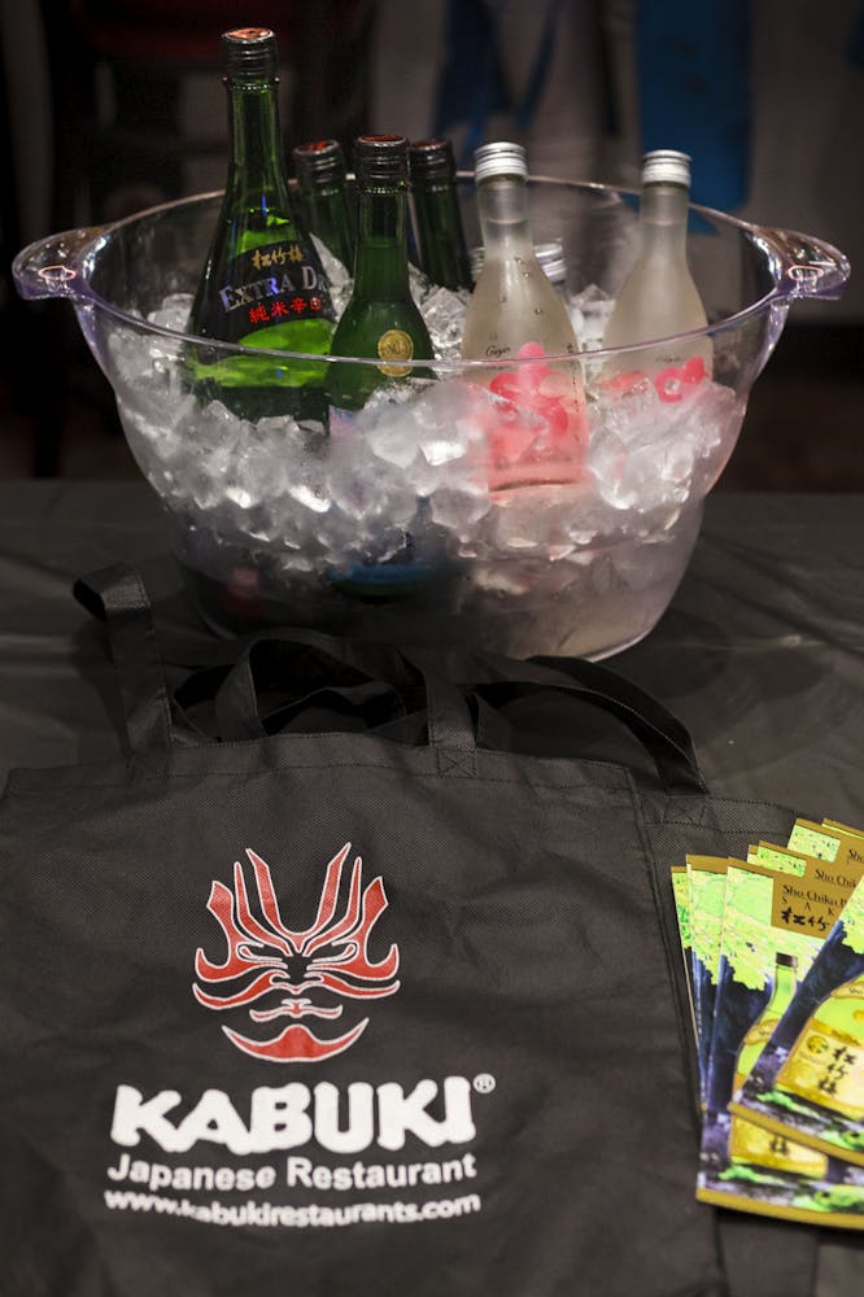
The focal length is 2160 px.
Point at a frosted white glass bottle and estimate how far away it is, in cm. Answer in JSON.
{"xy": [522, 337], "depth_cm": 123.9}
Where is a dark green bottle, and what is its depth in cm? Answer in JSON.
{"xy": [378, 337], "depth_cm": 122.0}
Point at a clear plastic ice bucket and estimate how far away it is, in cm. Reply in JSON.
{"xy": [443, 442], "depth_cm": 113.7}
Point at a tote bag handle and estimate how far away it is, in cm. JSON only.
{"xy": [450, 697], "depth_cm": 111.0}
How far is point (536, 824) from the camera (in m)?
1.06
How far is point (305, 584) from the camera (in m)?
1.21
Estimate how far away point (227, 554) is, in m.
1.22
